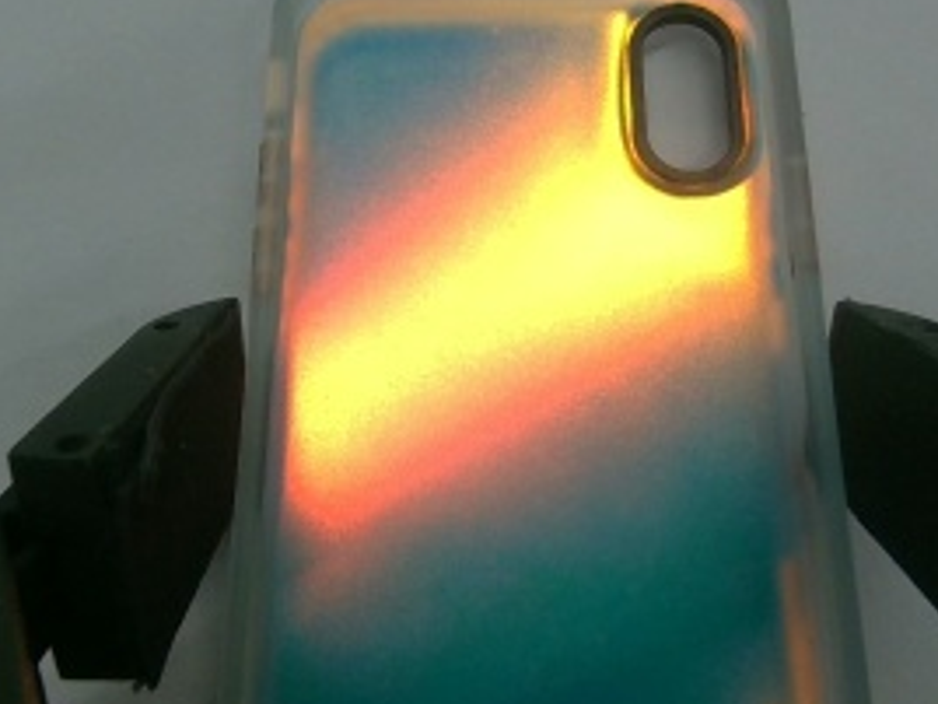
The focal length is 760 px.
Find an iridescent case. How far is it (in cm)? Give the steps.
Location: (537, 373)
Edges: (250, 346), (824, 346)
Span in the image = 824 - 250 = 574 px
Physical span ≈ 6.7 cm
Depth = focal length × physical span / span in the image = 760 × 6.7 / 574 = 8.9 cm
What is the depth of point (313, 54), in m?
0.10
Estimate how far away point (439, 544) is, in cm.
8.4
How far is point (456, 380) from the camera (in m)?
0.09
